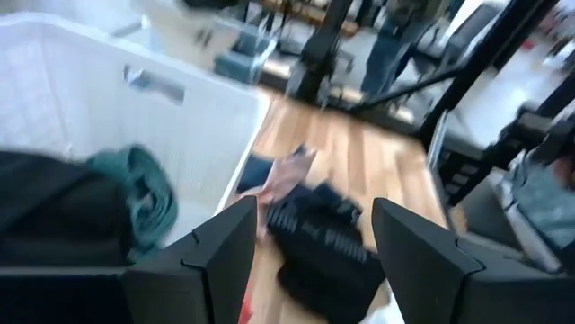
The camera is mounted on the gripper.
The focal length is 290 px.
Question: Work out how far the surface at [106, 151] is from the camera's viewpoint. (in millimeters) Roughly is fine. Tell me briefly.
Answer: Roughly 393 mm from the viewpoint.

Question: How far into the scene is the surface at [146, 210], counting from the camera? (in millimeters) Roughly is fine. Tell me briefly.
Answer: 368 mm from the camera.

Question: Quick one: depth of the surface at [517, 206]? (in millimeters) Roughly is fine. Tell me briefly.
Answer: About 2322 mm.

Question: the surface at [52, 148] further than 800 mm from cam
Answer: Nope

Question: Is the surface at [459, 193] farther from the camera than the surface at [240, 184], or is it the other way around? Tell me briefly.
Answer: Looks like the surface at [459, 193].

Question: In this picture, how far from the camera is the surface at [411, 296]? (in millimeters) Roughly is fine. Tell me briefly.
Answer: 80 mm from the camera.

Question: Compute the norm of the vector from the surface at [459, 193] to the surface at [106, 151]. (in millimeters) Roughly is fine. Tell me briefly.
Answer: About 965 mm.

